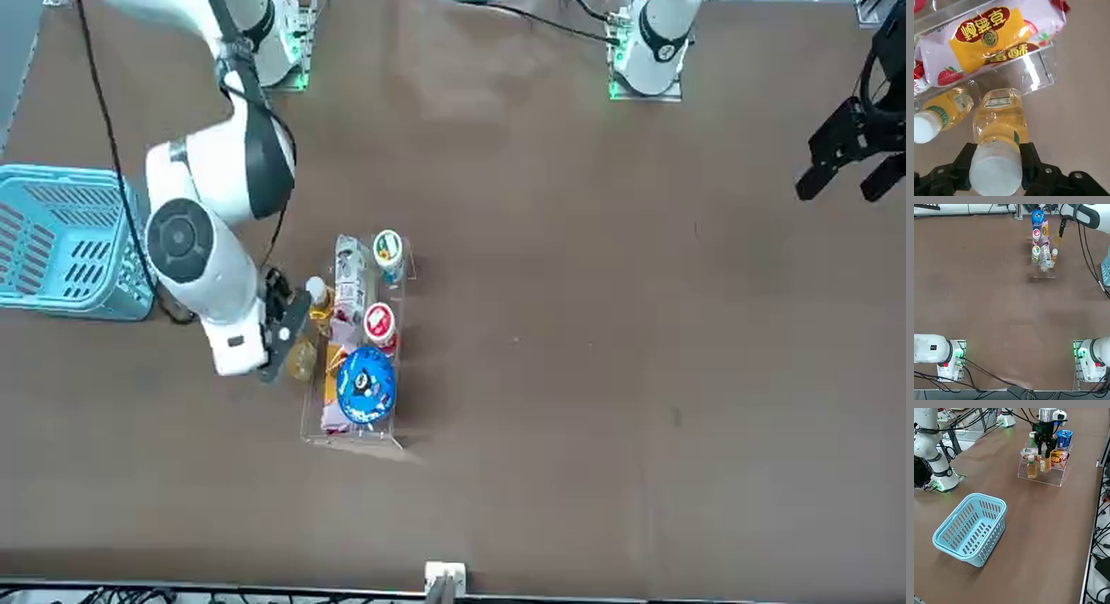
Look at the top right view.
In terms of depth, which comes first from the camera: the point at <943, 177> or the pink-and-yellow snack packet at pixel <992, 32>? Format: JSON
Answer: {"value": "point at <943, 177>"}
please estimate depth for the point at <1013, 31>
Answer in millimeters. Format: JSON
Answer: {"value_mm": 164}
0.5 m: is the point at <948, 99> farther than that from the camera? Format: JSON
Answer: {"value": false}
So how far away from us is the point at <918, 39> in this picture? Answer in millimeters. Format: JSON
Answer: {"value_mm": 180}
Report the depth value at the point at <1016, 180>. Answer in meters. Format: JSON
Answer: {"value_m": 0.105}
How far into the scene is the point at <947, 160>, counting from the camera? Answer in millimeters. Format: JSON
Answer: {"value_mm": 396}
